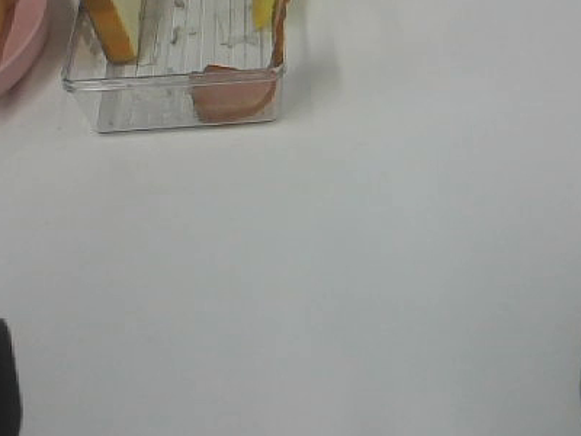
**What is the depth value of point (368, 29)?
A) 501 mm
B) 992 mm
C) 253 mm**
A

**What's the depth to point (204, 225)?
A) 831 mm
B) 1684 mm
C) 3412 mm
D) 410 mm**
D

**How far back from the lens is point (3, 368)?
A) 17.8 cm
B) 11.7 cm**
B

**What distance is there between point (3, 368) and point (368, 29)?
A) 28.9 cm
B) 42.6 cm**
B

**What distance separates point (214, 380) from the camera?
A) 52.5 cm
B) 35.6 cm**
B

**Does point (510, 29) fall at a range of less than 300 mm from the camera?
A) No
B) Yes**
A

